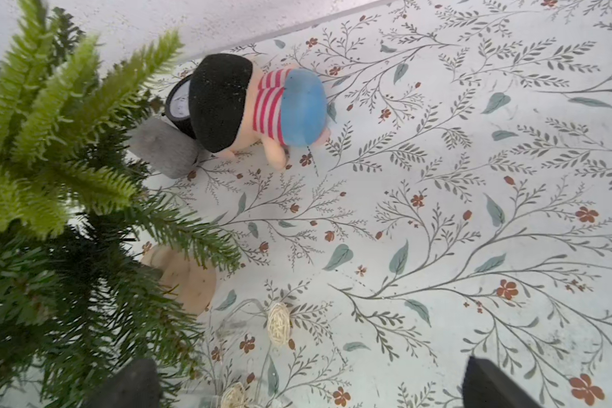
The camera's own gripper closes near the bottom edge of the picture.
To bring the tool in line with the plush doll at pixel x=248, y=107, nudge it left.
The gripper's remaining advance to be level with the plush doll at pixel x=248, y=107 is thirty-four centimetres.
